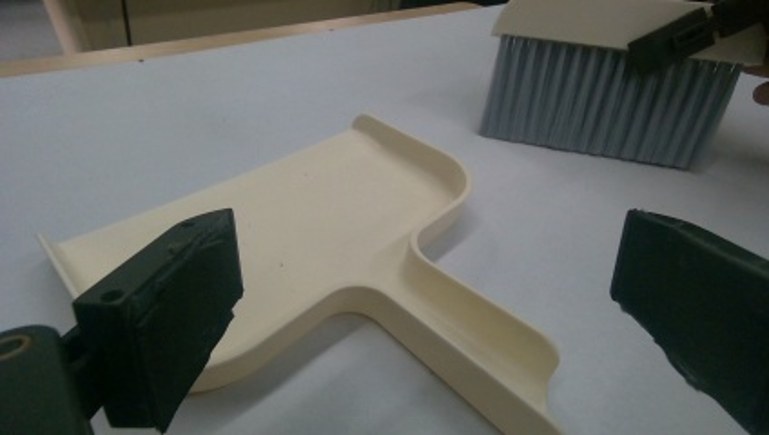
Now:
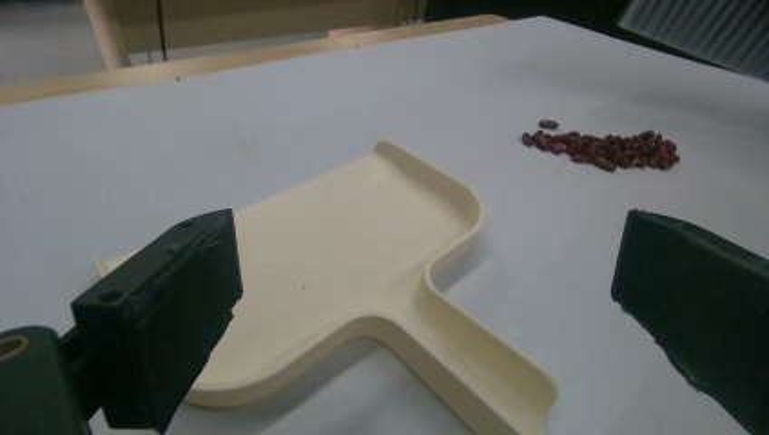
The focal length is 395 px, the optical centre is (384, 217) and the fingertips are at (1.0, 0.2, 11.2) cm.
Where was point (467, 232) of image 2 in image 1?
[453, 202]
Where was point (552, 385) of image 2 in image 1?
[554, 352]
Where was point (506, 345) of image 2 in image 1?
[504, 310]
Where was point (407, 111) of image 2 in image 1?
[385, 89]
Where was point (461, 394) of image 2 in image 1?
[457, 363]
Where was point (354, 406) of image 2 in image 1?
[339, 384]
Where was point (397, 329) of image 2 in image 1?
[384, 299]
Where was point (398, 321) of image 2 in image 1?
[385, 291]
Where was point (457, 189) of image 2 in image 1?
[443, 161]
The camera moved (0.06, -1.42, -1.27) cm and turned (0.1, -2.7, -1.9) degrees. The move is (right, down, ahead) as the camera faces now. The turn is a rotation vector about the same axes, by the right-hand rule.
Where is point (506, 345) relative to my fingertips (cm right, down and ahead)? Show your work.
In image 1: (504, 310)
Lens distortion: small
Without the rotation = (504, 310) rotated by (-0.1, 2.7, 1.9) degrees = (521, 316)
Parallax in y = 316 - 345 = -29 px
Pixels from centre = 316 - 217 = 99 px
Depth = (focal length * move down - pixels from centre * move ahead) / parallax = (395 * (-1.42) - 99 * (-1.27)) / (-29) = (-560.9 - (-125.73)) / (-29) = -435.17 / (-29) = 15.0 cm
Right of the camera = (x - centre x) * depth / focal length = (506 - 384) * 15.0 / 395 = 4.6 cm
Down from the camera = (y - centre y) * depth / focal length = (345 - 217) * 15.0 / 395 = 4.9 cm
From the fingertips = (right, down, depth) - fingertips = (4.6, 4.9, 15.0) - (1.0, 0.2, 11.2) = (3.6, 4.7, 3.8) cm
Between the fingers? no
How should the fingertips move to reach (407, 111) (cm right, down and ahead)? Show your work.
In image 1: (385, 89)
Lens distortion: small
Without the rotation = (385, 89) rotated by (-0.1, 2.7, 1.9) degrees = (408, 90)
Parallax in y = 90 - 111 = -21 px
Pixels from centre = 90 - 217 = -127 px
Depth = (focal length * move down - pixels from centre * move ahead) / parallax = (395 * (-1.42) - (-127) * (-1.27)) / (-21) = (-560.9 - 161.29) / (-21) = -722.19 / (-21) = 34.4 cm
Right of the camera = (x - centre x) * depth / focal length = (407 - 384) * 34.4 / 395 = 2.0 cm
Down from the camera = (y - centre y) * depth / focal length = (111 - 217) * 34.4 / 395 = -9.2 cm
From the fingertips = (right, down, depth) - fingertips = (2.0, -9.2, 34.4) - (1.0, 0.2, 11.2) = (1.0, -9.4, 23.2) cm
Between the fingers? no
